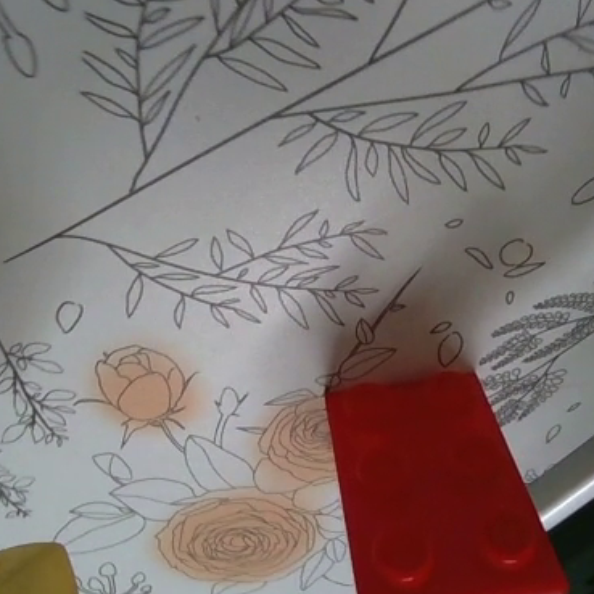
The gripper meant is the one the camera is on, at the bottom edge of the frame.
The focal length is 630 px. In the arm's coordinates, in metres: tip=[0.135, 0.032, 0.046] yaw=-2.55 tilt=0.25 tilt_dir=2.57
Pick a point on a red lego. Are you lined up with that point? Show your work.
Red lego: pixel (443, 523)
Where the gripper would land: (347, 544)
Gap right in the picture: about 0.016 m
Gap up in the picture: about -0.001 m
Picture right, in the arm's axes = (cos(yaw), sin(yaw)) = (cos(-2.55), sin(-2.55)) = (-0.830, -0.558)
Picture up, in the arm's axes = (-sin(yaw), cos(yaw)) = (0.558, -0.830)
Move = gap right * picture right + gap up * picture up = 0.016 * (-0.830, -0.558) + (-0.001) * (0.558, -0.830) = (-0.014, -0.008) m
New position = tip + move = (0.135, 0.032) + (-0.014, -0.008) = (0.121, 0.024) m
Distance to move = sqrt((-0.014)^2 + (-0.008)^2) = 0.016 m
Lined up (within 0.02 m)? 0.016 < 0.02, so yes
